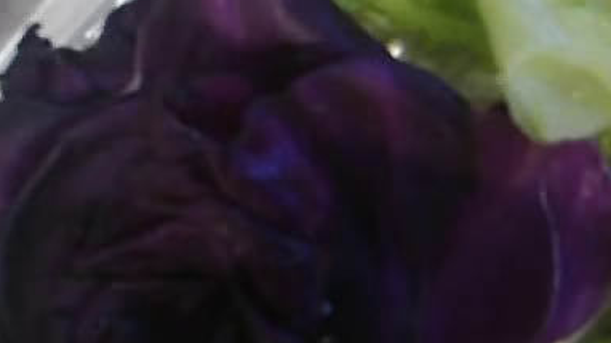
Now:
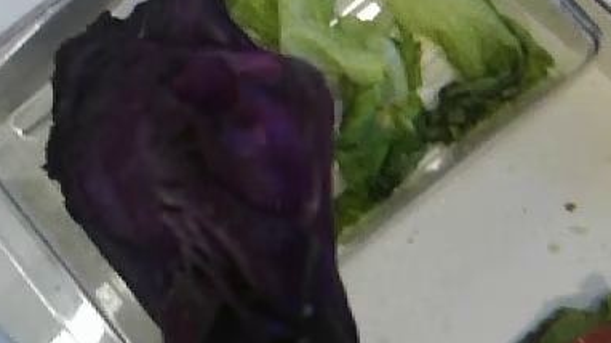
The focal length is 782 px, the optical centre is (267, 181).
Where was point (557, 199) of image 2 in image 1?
out of view
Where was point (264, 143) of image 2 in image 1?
moved
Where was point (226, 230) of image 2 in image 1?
moved
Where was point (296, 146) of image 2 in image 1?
moved
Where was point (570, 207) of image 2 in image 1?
out of view
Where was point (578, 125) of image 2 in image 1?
out of view
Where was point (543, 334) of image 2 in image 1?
out of view
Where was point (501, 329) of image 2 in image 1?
out of view
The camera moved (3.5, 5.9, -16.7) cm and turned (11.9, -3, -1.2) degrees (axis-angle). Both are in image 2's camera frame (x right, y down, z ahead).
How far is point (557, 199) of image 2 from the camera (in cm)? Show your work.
Same point in image 1: out of view, so can't triangulate
Depth by eye ≈ 30.5 cm
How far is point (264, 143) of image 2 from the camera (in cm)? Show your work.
Same point in image 1: it moved, so can't triangulate
Depth by eye ≈ 10.0 cm
